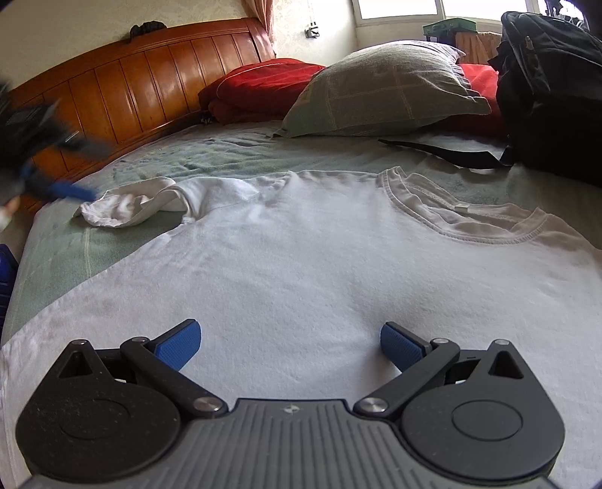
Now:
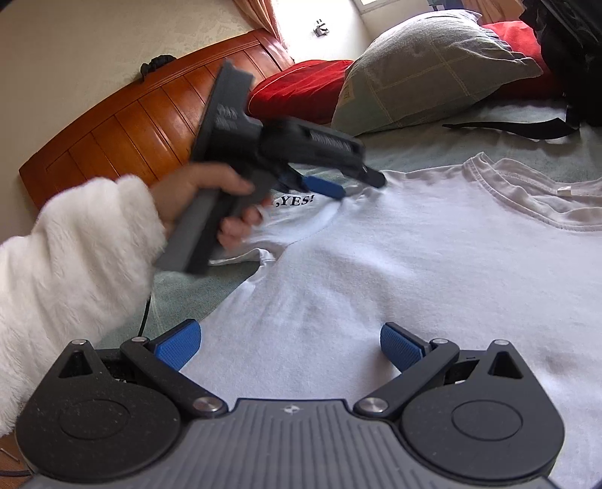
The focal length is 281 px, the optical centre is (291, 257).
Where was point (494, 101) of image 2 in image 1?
[440, 130]
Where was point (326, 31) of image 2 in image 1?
[317, 34]
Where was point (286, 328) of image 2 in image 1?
[185, 270]
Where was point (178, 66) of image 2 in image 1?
[166, 35]
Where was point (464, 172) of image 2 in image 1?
[377, 179]
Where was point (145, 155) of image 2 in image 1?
[111, 115]
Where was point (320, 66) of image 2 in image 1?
[295, 65]
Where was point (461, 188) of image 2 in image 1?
[366, 190]
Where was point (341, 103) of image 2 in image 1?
[297, 104]
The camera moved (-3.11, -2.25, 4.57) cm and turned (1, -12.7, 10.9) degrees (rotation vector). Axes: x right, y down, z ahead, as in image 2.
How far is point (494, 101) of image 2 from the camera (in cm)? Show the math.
Same point in image 1: (440, 130)
Lens distortion: too large to triangulate
Depth by eye ≈ 33.2 cm
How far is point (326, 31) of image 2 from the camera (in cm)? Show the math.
Same point in image 1: (317, 34)
Lens distortion: too large to triangulate
Depth by eye ≈ 154.9 cm
